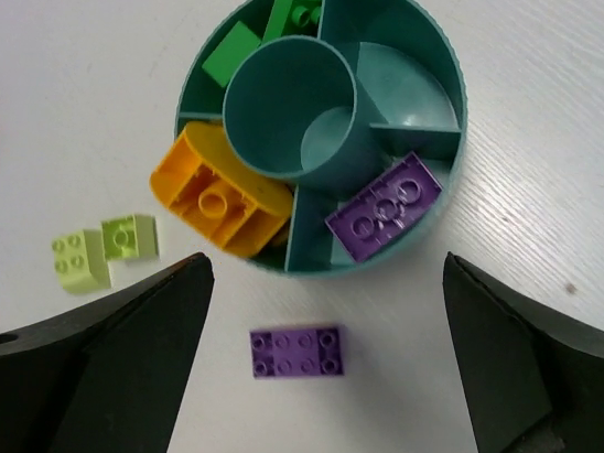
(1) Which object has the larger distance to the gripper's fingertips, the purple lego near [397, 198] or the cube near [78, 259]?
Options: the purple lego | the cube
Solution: the cube
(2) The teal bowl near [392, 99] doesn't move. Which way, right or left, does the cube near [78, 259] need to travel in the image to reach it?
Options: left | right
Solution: right
